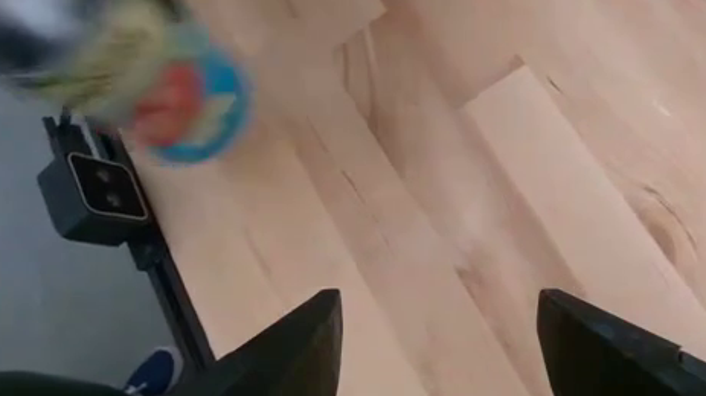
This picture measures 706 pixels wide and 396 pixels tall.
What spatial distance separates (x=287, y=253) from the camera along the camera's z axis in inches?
11.71

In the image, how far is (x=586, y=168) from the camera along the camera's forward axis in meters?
0.249

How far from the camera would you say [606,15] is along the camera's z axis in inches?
10.30

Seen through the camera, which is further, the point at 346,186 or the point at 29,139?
the point at 29,139

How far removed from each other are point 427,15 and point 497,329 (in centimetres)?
18.6

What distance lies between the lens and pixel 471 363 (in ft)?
0.818

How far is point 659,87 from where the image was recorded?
0.803ft

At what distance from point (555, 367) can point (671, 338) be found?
6.85 inches

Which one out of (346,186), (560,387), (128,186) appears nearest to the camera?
(560,387)

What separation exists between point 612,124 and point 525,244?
3.06 inches

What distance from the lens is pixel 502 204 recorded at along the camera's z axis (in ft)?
0.854

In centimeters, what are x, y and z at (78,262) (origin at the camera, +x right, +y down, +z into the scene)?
(-74.9, 18.0, 142.2)

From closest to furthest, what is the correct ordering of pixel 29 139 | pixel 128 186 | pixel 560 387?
pixel 560 387 < pixel 128 186 < pixel 29 139

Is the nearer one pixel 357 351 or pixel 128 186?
pixel 357 351

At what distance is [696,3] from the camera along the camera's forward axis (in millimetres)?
247

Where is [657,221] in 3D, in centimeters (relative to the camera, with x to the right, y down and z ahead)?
(15.2, 1.2, 23.2)

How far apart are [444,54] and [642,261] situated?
15.7cm

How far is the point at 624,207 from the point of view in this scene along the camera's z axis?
0.239 metres

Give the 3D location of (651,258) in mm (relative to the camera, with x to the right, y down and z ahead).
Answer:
(148, 30, 230)

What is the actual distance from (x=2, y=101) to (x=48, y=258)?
53.9cm

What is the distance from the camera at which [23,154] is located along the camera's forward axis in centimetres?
155.8

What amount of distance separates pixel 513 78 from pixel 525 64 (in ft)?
0.033

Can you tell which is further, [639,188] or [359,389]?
[359,389]
